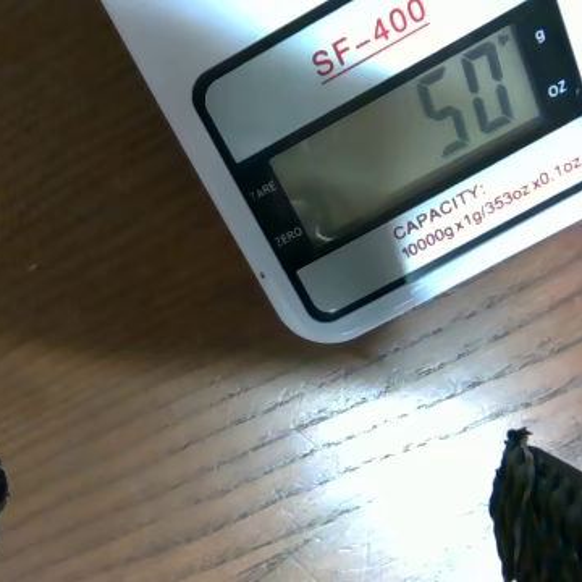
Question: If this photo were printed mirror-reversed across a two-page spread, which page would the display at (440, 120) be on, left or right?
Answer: left

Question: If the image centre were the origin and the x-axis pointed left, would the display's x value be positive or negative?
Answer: negative

